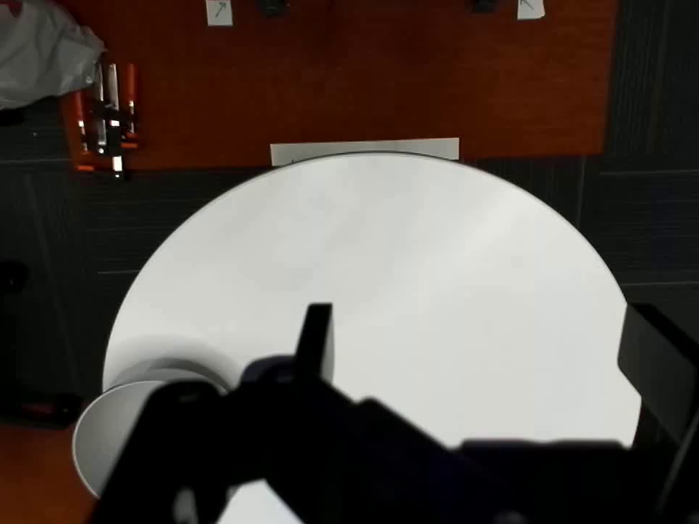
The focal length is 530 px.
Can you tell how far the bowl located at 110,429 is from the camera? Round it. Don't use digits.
fifty-six centimetres

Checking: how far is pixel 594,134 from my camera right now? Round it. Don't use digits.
one hundred twenty-three centimetres

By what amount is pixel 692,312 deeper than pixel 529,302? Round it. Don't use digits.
eighty-one centimetres

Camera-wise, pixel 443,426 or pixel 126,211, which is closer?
pixel 443,426

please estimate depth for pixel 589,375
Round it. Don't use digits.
sixty centimetres

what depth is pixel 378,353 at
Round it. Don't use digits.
fifty-nine centimetres

